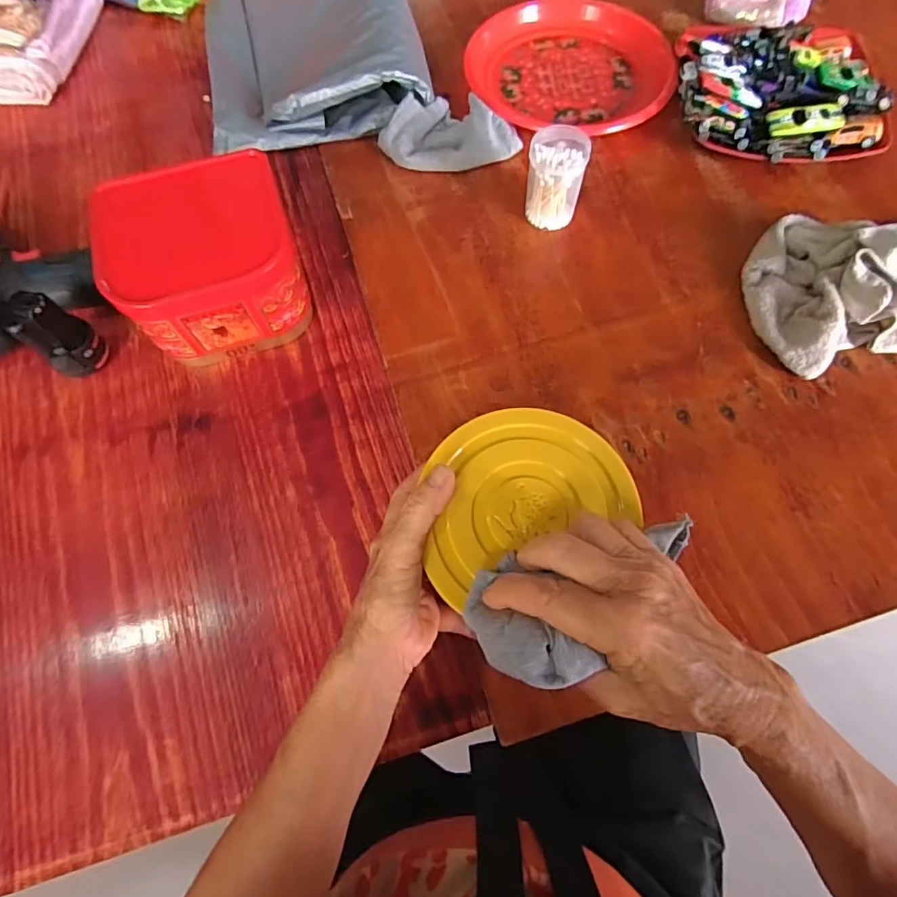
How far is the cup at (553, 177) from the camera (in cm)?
49.6
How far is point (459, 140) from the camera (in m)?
0.538
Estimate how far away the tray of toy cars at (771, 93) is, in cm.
54.6
